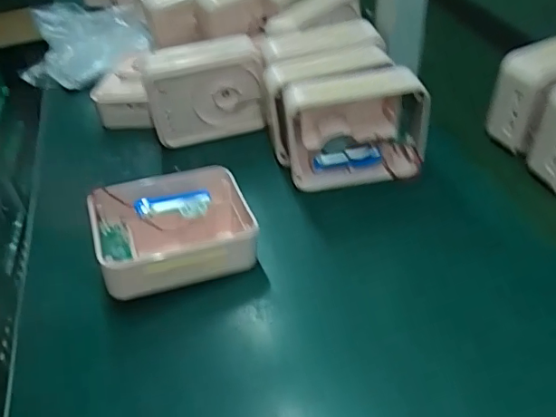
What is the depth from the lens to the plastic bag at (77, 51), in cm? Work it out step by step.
Edge pixels: (20, 76), (142, 14)
Physical size across the view ≈ 20.4 cm
Apparent size = √((142 − 20)² + (76 − 14)²) = 137 px
Focal length ≈ 520 px
Distance = focal length × physical size / apparent size = 520 × 20.4 / 137 = 77.4 cm
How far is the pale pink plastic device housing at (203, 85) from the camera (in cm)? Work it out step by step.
Edge pixels: (148, 104), (262, 79)
Physical size across the view ≈ 13.1 cm
Apparent size = √((262 − 148)² + (104 − 79)²) = 117 px
Distance = focal length × physical size / apparent size = 520 × 13.1 / 117 = 58.2 cm
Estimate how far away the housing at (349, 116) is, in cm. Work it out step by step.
Edge pixels: (286, 137), (429, 115)
Physical size across the view ≈ 14.1 cm
Apparent size = √((429 − 286)² + (137 − 115)²) = 145 px
Distance = focal length × physical size / apparent size = 520 × 14.1 / 145 = 50.6 cm
